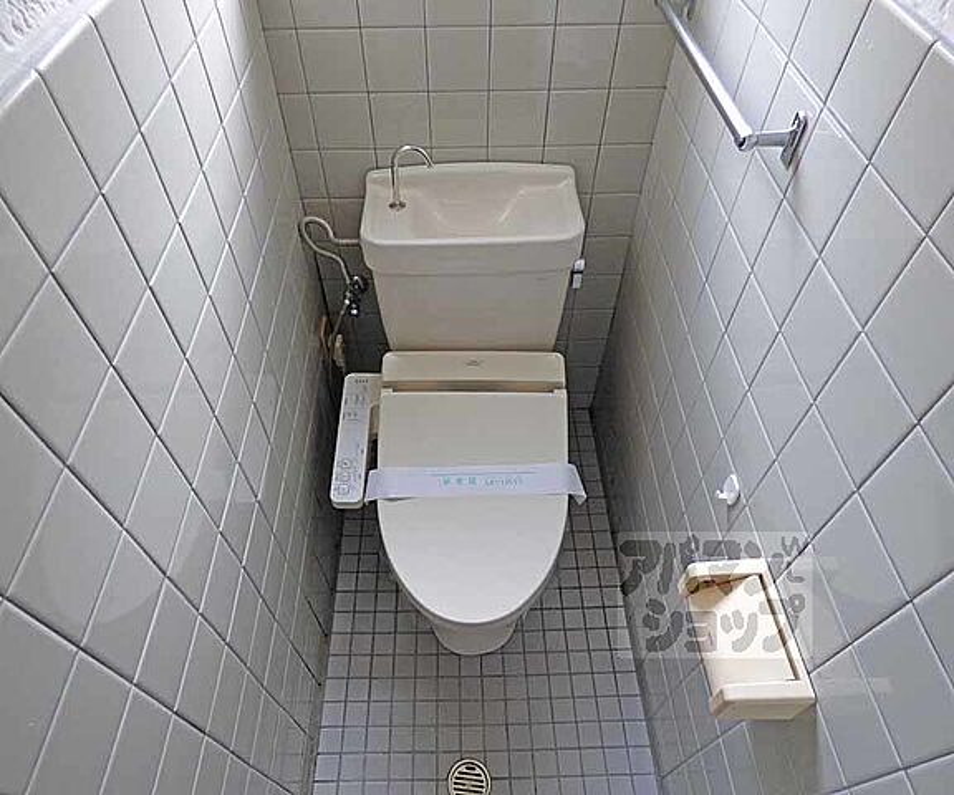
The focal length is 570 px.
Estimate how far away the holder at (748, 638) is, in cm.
70.2
